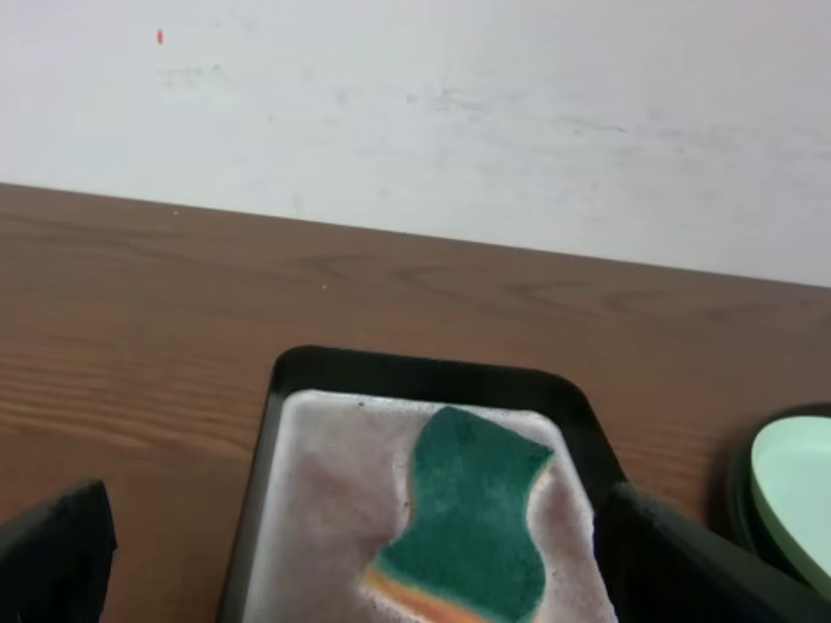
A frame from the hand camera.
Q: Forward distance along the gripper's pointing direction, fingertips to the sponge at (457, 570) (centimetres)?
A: 9.7 cm
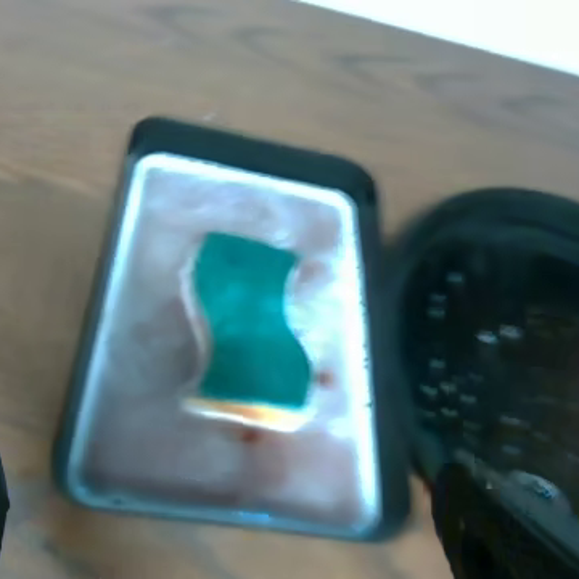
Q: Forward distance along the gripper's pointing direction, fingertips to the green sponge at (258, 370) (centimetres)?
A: 17.7 cm
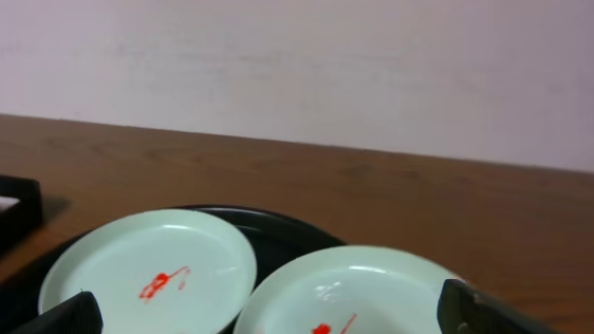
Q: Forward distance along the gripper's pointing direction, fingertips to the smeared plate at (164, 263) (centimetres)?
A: 20.5 cm
